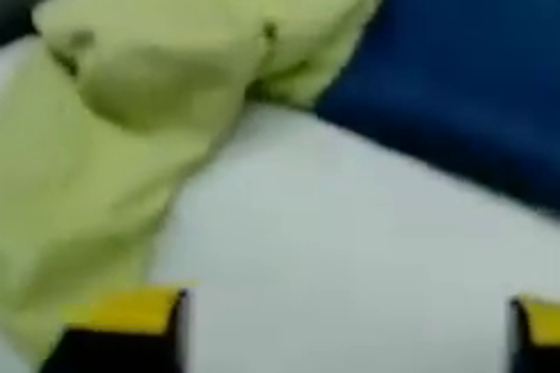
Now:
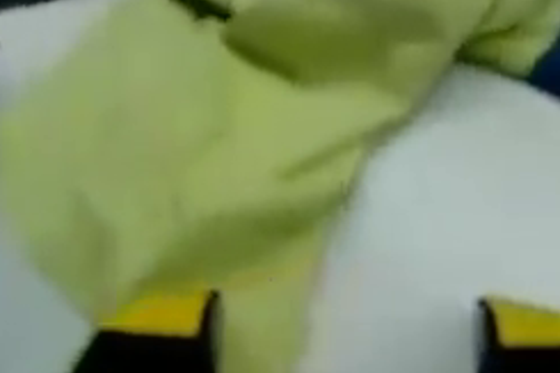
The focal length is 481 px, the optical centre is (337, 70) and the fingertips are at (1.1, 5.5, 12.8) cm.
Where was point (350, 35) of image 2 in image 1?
[160, 88]
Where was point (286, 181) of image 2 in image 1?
[116, 215]
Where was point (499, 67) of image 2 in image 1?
[291, 102]
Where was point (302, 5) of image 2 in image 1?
[124, 67]
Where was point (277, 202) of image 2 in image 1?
[108, 231]
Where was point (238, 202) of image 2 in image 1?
[83, 232]
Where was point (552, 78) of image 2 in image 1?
[333, 108]
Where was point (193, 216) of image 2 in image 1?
[55, 243]
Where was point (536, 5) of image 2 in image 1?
[321, 42]
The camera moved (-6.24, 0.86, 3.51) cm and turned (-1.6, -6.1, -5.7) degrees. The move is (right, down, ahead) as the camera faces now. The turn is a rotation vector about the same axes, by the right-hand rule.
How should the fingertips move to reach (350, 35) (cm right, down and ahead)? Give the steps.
Same point in image 1: (160, 88)
Lens distortion: small
Without the rotation = (160, 88) rotated by (1.6, 6.1, 5.7) degrees = (216, 60)
Shift in x = 216 - 350 = -134 px
Pixels from centre = 216 - 337 = -121 px
Depth = (focal length * move right - pixels from centre * move ahead) / shift = (481 * (-6.24) - (-121) * 3.51) / (-134) = (-3001.44 - (-424.71)) / (-134) = -2576.73 / (-134) = 19.2 cm
Right of the camera = (x - centre x) * depth / focal length = (350 - 337) * 19.2 / 481 = 0.5 cm
Down from the camera = (y - centre y) * depth / focal length = (35 - 70) * 19.2 / 481 = -1.4 cm
From the fingertips = (right, down, depth) - fingertips = (0.5, -1.4, 19.2) - (1.1, 5.5, 12.8) = (-0.6, -6.9, 6.4) cm
Between the fingers? no
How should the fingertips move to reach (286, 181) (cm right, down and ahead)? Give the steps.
Same point in image 1: (116, 215)
Lens distortion: too large to triangulate
Depth ~ 16.4 cm
Right of the camera = (x - centre x) * depth / focal length = (286 - 337) * 16.4 / 481 = -1.7 cm
Down from the camera = (y - centre y) * depth / focal length = (181 - 70) * 16.4 / 481 = 3.8 cm
From the fingertips = (right, down, depth) - fingertips = (-1.7, 3.8, 16.4) - (1.1, 5.5, 12.8) = (-2.8, -1.7, 3.6) cm
Between the fingers? no
